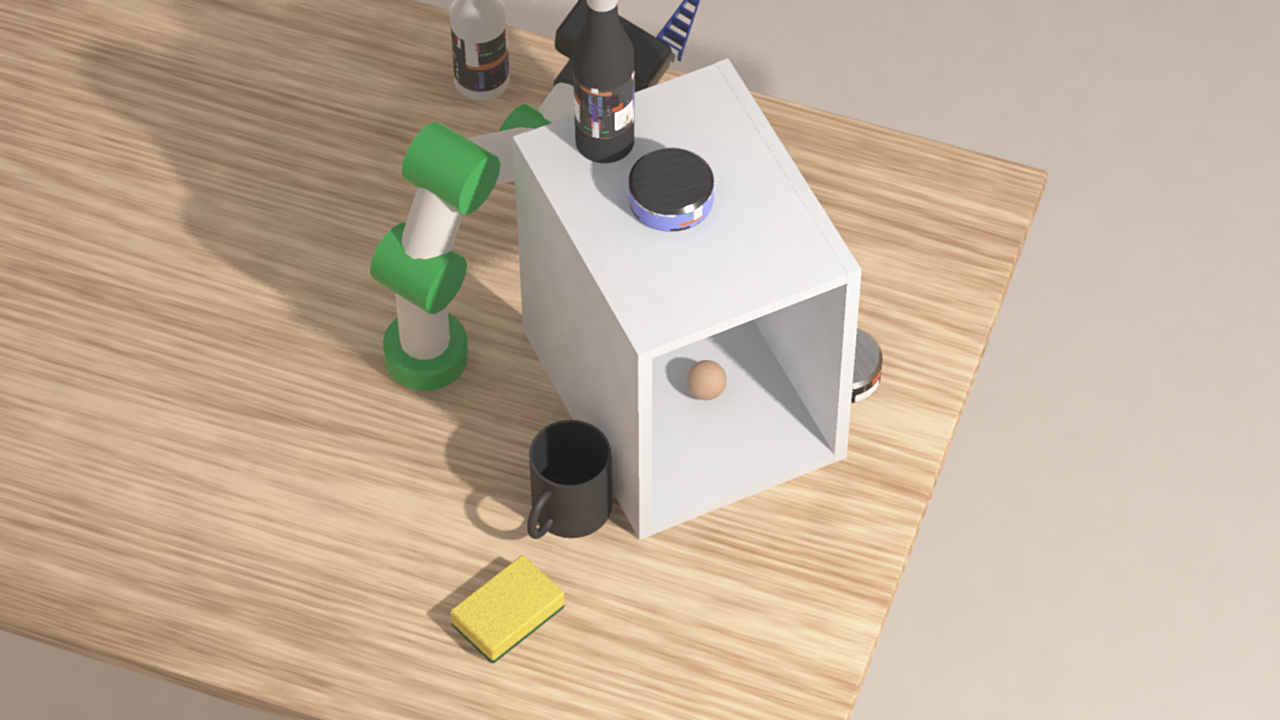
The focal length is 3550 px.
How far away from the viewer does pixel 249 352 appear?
12.592 ft

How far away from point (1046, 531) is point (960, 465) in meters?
0.149

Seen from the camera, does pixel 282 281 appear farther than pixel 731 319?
Yes

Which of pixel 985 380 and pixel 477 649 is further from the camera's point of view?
pixel 985 380

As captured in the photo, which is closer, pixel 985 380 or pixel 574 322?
pixel 574 322

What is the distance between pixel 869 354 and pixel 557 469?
0.357 metres

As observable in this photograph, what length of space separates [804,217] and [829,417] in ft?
0.910

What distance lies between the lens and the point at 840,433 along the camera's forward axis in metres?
3.711

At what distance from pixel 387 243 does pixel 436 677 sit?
452 mm

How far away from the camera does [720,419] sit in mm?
3767

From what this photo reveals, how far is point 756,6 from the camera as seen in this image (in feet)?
16.907

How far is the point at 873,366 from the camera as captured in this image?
378.1 centimetres

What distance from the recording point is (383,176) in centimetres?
397.7

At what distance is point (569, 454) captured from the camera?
146.33 inches

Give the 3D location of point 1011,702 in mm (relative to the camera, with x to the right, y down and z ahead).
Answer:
(468, 432, 4482)

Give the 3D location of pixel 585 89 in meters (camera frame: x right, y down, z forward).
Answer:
(-0.053, -0.265, 3.478)

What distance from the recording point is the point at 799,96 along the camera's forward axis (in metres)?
5.055
